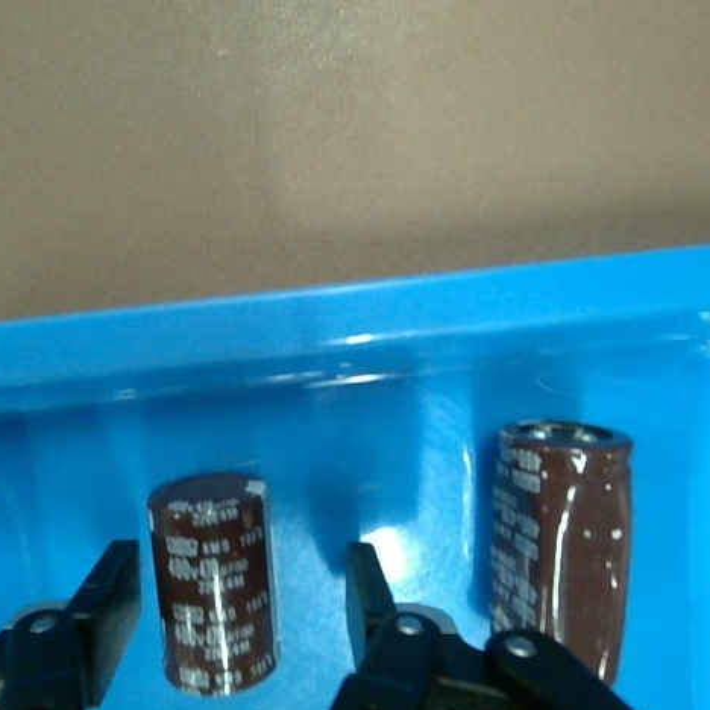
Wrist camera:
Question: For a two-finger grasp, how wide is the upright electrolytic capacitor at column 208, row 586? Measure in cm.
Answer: 2.5

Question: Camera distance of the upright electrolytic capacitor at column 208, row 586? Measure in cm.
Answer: 12.5

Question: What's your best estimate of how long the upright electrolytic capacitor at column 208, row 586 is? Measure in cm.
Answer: 5.0

